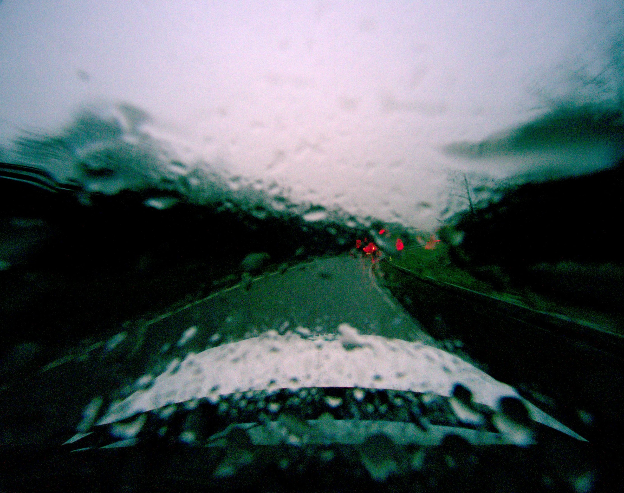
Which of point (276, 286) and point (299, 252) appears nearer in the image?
point (276, 286)

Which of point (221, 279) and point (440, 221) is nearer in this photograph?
point (221, 279)

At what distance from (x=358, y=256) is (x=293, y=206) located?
10.9m

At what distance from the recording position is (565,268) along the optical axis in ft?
31.2

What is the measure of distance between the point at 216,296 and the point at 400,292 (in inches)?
213

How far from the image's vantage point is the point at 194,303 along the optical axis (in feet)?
19.5

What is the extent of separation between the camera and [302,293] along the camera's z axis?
717 cm

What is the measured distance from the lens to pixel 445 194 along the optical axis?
2384 centimetres

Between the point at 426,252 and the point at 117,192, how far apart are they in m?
41.1

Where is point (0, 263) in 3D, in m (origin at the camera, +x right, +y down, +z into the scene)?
(-13.01, 0.75, 9.63)

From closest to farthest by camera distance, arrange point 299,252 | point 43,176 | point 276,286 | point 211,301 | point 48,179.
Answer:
1. point 211,301
2. point 276,286
3. point 43,176
4. point 48,179
5. point 299,252

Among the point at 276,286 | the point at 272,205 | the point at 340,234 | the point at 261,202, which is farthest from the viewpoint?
the point at 340,234

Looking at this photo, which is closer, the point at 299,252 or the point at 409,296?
the point at 409,296

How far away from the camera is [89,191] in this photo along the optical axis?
1474cm

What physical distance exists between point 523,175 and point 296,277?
482 inches

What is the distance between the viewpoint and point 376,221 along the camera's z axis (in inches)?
502

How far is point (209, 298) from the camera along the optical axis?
635 cm

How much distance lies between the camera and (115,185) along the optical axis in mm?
14321

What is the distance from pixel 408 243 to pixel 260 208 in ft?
68.8

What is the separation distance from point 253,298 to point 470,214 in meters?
23.4

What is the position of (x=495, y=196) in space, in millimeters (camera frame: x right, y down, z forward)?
(15584, -4161, 20295)

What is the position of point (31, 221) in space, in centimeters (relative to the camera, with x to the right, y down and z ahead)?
(-1446, -119, 1184)

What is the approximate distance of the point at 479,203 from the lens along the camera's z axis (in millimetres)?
21463
